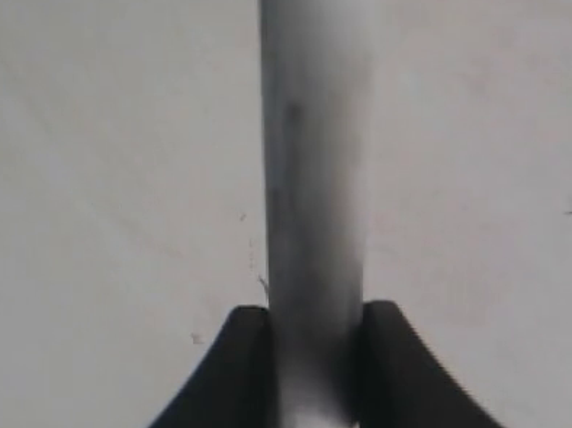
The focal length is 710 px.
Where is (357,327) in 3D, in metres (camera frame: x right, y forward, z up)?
(0.011, 0.108, -0.017)

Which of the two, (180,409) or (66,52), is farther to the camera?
(66,52)

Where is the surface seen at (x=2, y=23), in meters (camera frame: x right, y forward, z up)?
(-0.101, 0.255, 0.068)

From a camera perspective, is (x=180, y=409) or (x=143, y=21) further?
(x=143, y=21)

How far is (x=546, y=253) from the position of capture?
0.227m

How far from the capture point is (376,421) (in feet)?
0.316

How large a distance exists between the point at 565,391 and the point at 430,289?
0.052m

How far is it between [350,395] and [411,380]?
0.028 m

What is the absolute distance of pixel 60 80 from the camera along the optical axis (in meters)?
0.253

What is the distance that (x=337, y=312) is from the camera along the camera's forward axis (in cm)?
10.9

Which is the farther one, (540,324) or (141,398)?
(141,398)

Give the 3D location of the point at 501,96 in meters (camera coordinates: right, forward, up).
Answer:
(0.068, 0.222, 0.037)

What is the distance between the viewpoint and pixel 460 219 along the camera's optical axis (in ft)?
0.757

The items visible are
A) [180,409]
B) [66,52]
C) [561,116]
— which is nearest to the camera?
[180,409]

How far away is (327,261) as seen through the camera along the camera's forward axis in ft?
0.344

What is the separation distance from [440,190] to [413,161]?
13 millimetres

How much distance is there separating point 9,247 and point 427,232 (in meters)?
0.152

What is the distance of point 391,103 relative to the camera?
0.754 ft

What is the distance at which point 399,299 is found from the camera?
0.787 ft

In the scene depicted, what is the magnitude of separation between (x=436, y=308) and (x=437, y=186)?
4.0cm

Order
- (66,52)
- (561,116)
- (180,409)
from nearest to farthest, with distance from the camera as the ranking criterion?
(180,409) < (561,116) < (66,52)

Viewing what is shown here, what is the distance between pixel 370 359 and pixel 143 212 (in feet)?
0.551

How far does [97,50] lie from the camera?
0.814 feet
